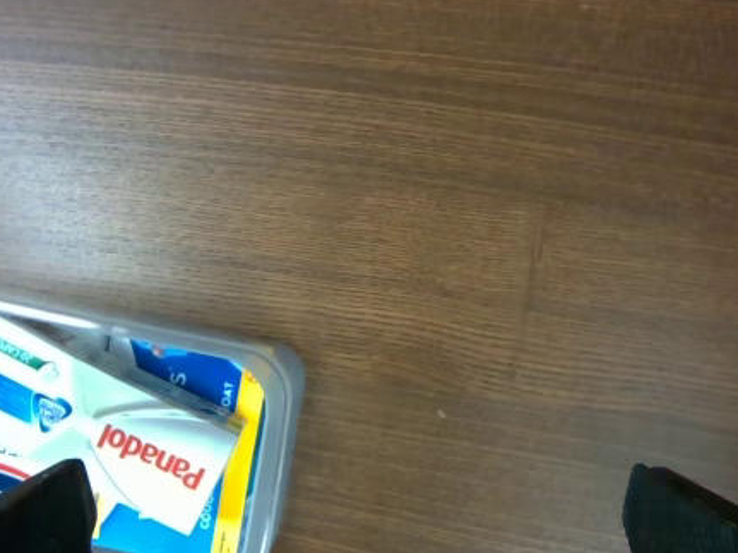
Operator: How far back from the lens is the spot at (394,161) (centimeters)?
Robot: 29.4 centimeters
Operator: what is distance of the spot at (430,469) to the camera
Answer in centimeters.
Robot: 28.8 centimeters
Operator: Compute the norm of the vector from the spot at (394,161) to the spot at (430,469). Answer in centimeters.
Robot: 16.3 centimeters
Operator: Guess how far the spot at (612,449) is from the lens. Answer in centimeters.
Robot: 28.1 centimeters
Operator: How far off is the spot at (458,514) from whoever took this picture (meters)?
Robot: 0.286 meters
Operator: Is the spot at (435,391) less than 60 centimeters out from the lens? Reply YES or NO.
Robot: YES
